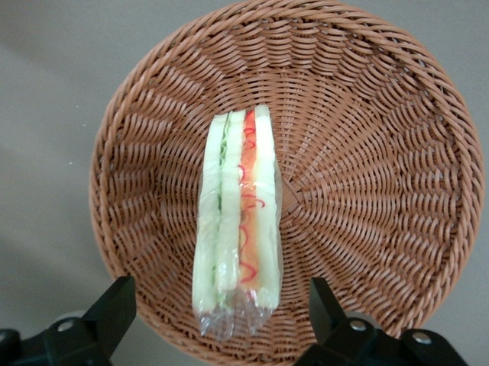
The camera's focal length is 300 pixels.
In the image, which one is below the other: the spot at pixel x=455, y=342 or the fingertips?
The spot at pixel x=455, y=342 appears below the fingertips in the image.
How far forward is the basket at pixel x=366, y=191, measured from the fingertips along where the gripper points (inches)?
Approximately 4.0 inches.
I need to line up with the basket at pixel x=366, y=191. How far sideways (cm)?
Roughly 11.7 centimeters to the right.
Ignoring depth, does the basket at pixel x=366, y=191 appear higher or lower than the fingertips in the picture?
The basket at pixel x=366, y=191 is higher in the picture.
